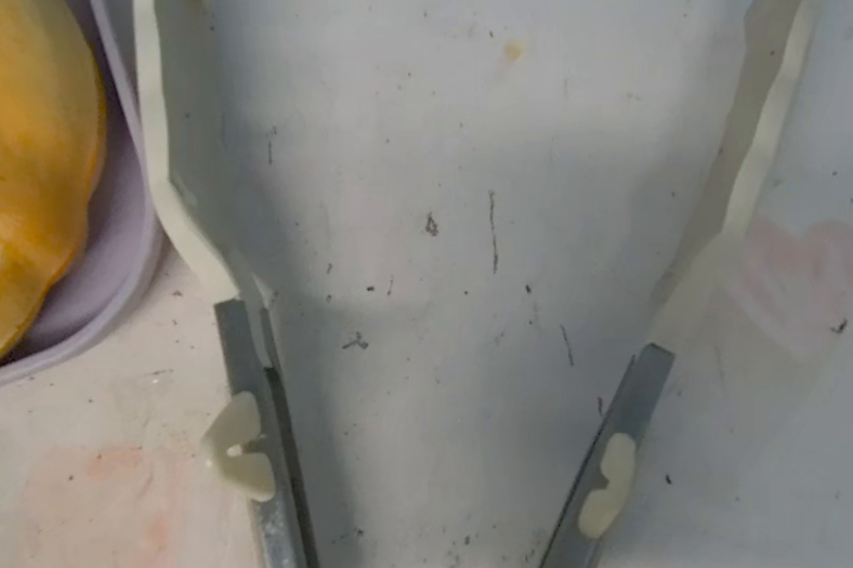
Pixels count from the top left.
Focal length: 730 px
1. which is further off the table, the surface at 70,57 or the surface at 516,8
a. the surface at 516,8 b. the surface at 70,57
b
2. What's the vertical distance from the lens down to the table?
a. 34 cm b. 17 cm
b
